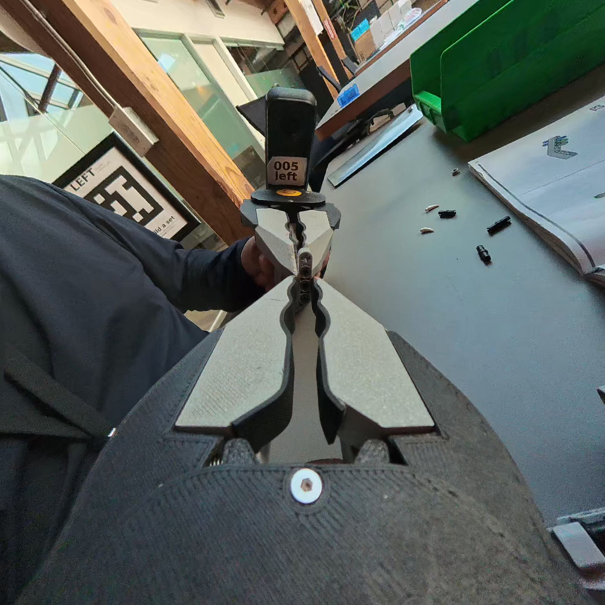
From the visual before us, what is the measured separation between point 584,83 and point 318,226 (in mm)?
328

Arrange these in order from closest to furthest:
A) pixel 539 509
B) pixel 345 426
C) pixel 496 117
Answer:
pixel 345 426
pixel 539 509
pixel 496 117

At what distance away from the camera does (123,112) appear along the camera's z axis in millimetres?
755

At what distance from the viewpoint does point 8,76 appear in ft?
8.178

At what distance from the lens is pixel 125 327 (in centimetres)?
28.8

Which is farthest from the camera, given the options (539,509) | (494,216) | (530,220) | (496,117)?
(496,117)

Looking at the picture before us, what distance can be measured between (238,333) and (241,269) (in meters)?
0.289

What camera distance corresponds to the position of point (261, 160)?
4322 mm

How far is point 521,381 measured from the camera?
0.130 metres

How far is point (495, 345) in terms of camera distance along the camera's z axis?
5.83 inches

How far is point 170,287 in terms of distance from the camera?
413 mm

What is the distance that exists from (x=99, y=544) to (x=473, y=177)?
14.05 inches

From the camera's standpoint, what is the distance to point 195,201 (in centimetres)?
96.5

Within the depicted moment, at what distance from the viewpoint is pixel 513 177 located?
226mm

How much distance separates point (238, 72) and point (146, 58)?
188.52 inches

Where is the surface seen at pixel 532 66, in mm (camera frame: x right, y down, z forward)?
(239, -246, 274)

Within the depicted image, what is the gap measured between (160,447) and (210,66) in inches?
214.93

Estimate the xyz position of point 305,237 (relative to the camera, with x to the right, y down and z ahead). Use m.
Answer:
(0.002, -0.046, 0.186)

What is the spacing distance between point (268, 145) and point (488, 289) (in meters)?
0.219

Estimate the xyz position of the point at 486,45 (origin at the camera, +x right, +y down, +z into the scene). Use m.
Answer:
(0.184, -0.259, 0.265)

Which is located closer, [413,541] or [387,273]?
[413,541]

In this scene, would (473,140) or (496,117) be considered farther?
(473,140)

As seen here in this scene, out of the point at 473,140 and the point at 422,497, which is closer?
the point at 422,497
